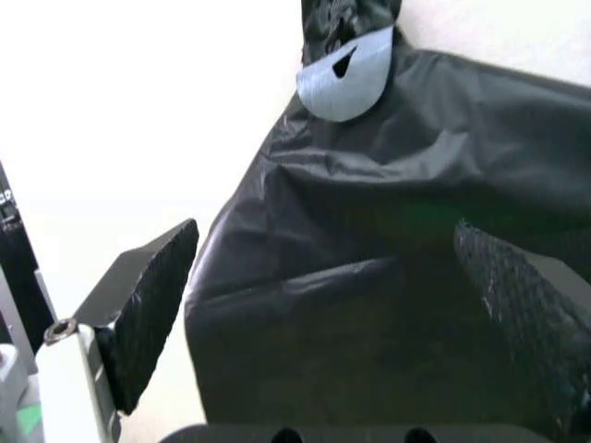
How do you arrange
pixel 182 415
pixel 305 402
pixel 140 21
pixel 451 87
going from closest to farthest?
pixel 451 87
pixel 305 402
pixel 140 21
pixel 182 415

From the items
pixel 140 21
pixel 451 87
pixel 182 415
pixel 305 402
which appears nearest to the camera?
pixel 451 87

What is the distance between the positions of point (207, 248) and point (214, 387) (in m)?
0.085

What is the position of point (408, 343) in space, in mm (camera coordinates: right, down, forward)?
(76, 59, 194)

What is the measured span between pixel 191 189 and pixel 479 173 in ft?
0.954

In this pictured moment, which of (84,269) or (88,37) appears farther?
(84,269)

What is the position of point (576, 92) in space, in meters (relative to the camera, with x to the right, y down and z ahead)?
(0.143, -0.048, 0.148)

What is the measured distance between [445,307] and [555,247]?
5.9cm

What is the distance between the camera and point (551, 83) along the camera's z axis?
0.153m

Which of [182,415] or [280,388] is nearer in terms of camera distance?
[280,388]

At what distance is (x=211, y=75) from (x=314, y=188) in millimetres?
170

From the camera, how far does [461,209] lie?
16.9 centimetres

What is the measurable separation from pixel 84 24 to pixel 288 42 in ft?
0.896

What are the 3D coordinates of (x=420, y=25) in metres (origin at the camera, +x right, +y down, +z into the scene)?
(0.100, -0.113, 0.229)

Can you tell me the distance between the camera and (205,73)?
0.312 m

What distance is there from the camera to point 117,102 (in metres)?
0.370

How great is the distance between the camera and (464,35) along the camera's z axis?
8.58 inches

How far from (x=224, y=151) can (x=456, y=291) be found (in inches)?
9.46

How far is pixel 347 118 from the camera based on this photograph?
0.195m

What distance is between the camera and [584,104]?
14.5cm

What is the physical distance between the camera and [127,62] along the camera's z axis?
35.0cm

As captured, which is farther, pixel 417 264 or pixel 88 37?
pixel 88 37

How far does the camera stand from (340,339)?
0.688ft
